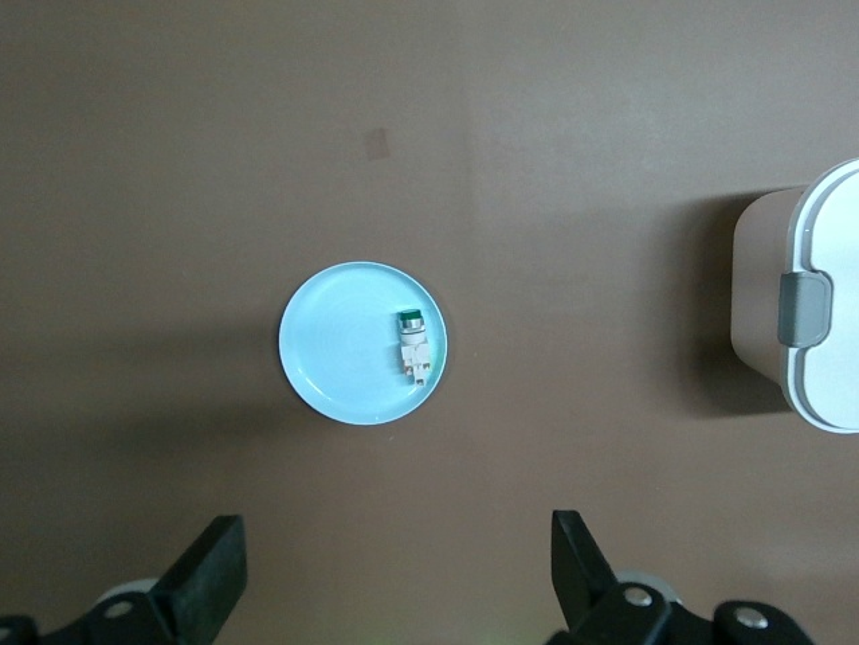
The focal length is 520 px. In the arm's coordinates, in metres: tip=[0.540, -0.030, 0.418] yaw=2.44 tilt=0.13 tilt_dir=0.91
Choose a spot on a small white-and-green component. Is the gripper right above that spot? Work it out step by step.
Small white-and-green component: pixel (412, 347)
Going straight down, the gripper lands at: (421, 304)
Offset right in the image ≈ -0.011 m
Offset up in the image ≈ -0.042 m
Image right, in the arm's axes = (cos(yaw), sin(yaw)) = (cos(2.44), sin(2.44)) = (-0.764, 0.645)
Image up, in the arm's axes = (-sin(yaw), cos(yaw)) = (-0.645, -0.764)
Move = offset right × image right + offset up × image up = -0.011 × (-0.764, 0.645) + (-0.042) × (-0.645, -0.764) = (0.035, 0.025) m
Target = tip + move = (0.540, -0.030) + (0.035, 0.025) = (0.575, -0.005) m
Length of the move = √(0.035² + 0.025²) = 0.043 m
Lined up (within 0.02 m)? 0.043 ≥ 0.02, so no
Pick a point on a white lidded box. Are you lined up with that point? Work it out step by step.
White lidded box: pixel (822, 242)
Going straight down, the gripper lands at: (421, 304)
Offset right in the image ≈ 0.335 m
Offset up in the image ≈ 0.067 m
Image right, in the arm's axes = (cos(yaw), sin(yaw)) = (cos(2.44), sin(2.44)) = (-0.764, 0.645)
Image up, in the arm's axes = (-sin(yaw), cos(yaw)) = (-0.645, -0.764)
Move = offset right × image right + offset up × image up = 0.335 × (-0.764, 0.645) + 0.067 × (-0.645, -0.764) = (-0.299, 0.165) m
Target = tip + move = (0.540, -0.030) + (-0.299, 0.165) = (0.241, 0.135) m
Length of the move = √((-0.299)² + 0.165²) = 0.342 m
Lined up (within 0.02 m)? 0.342 ≥ 0.02, so no
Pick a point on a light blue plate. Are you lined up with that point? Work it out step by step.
Light blue plate: pixel (336, 350)
Going straight down, the gripper lands at: (421, 304)
Offset right in the image ≈ -0.099 m
Offset up in the image ≈ -0.051 m
Image right, in the arm's axes = (cos(yaw), sin(yaw)) = (cos(2.44), sin(2.44)) = (-0.764, 0.645)
Image up, in the arm's axes = (-sin(yaw), cos(yaw)) = (-0.645, -0.764)
Move = offset right × image right + offset up × image up = -0.099 × (-0.764, 0.645) + (-0.051) × (-0.645, -0.764) = (0.109, -0.025) m
Target = tip + move = (0.540, -0.030) + (0.109, -0.025) = (0.649, -0.055) m
Length of the move = √(0.109² + (-0.025)²) = 0.112 m
Lined up (within 0.02 m)? 0.112 ≥ 0.02, so no
